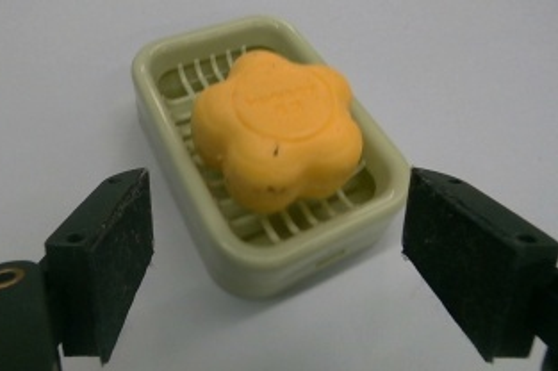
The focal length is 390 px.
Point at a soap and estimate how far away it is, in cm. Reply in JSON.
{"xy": [275, 129], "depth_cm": 13.3}
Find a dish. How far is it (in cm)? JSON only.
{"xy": [166, 57], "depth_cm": 18.3}
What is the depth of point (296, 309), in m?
0.15
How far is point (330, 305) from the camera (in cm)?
15.1
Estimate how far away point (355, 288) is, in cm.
15.5
